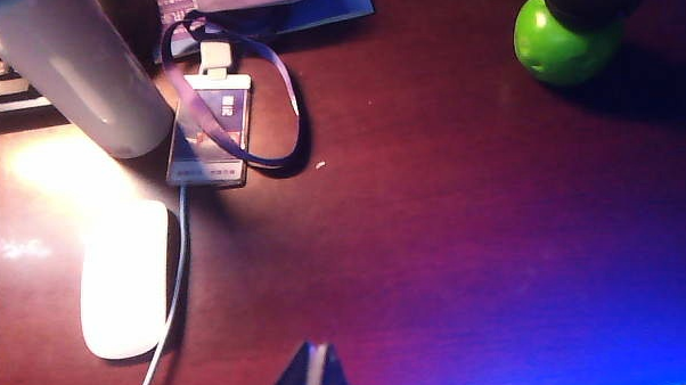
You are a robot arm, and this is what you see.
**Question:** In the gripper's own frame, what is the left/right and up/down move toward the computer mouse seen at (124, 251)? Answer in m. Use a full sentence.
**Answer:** The alignment correction needed for the computer mouse seen at (124, 251) in gripper coordinates is 0.169 m to the left and 0.172 m down.

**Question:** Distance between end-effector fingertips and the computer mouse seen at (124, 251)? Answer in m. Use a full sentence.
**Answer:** The gap between the jaw tips and the computer mouse seen at (124, 251) is about 0.331 m.

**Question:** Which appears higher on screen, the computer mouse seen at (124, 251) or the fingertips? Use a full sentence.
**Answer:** In the image, the computer mouse seen at (124, 251) appears higher than the fingertips.

